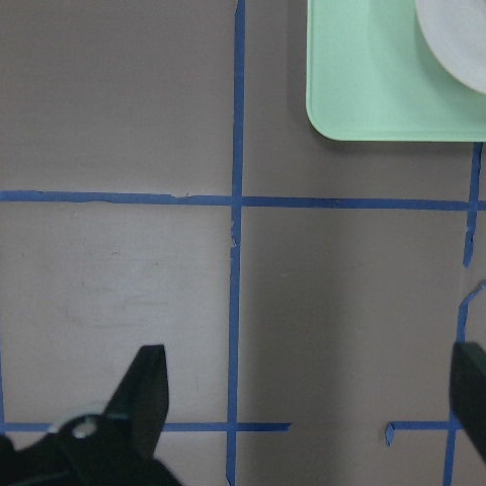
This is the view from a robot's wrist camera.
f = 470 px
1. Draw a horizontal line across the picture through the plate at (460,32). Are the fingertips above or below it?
Below
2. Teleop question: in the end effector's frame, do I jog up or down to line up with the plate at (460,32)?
Up
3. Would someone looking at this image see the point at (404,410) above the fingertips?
No
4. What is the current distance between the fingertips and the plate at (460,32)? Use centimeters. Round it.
Approximately 40 cm
